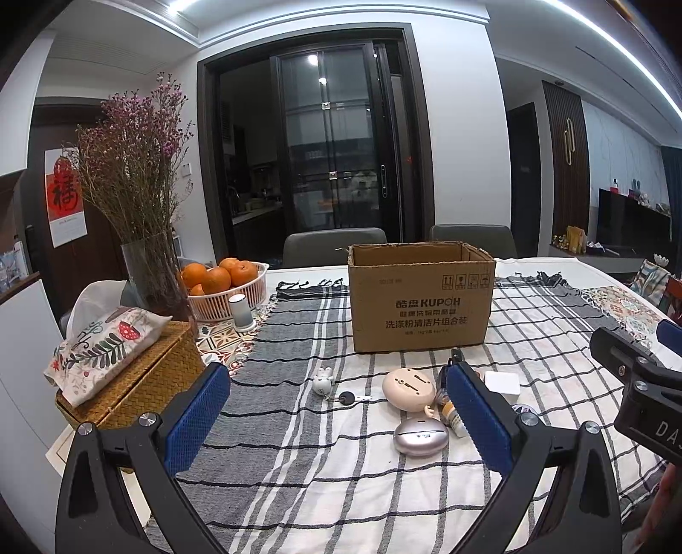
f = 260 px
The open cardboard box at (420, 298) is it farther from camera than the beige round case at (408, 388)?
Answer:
Yes.
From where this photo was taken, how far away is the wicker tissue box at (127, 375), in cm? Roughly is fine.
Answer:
26
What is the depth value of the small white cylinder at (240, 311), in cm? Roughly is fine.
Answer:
52
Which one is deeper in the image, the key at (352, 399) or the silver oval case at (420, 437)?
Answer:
key
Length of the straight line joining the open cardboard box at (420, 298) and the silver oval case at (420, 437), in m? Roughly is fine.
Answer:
0.20
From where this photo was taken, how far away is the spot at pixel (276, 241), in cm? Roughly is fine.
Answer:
281
